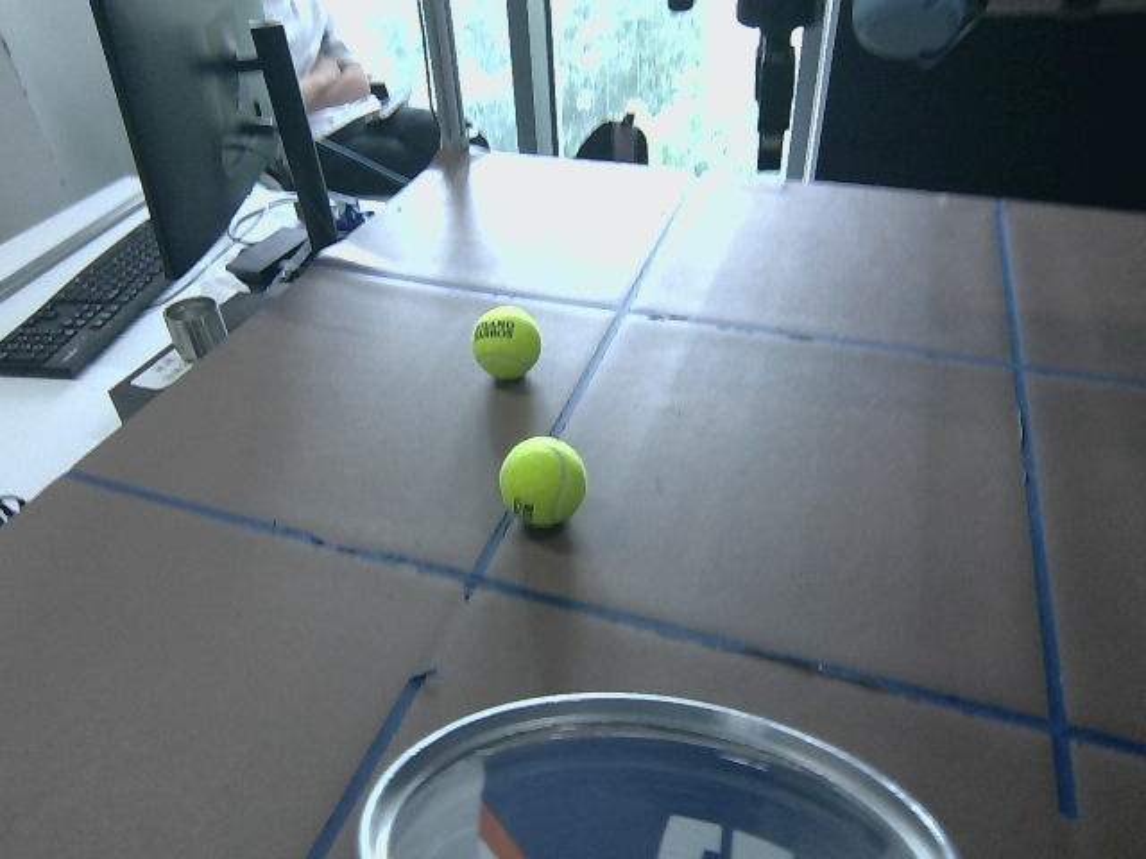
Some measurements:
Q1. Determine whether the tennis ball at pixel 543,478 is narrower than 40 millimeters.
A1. No

